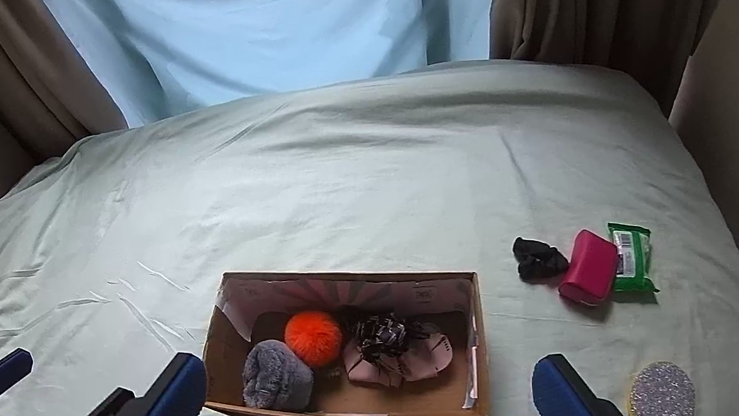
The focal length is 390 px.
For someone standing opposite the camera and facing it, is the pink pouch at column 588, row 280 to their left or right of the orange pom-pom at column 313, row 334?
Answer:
Left.
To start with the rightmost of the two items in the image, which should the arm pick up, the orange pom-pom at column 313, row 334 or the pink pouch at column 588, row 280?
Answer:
The pink pouch.
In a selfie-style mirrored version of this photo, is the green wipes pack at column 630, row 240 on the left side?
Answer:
Yes.
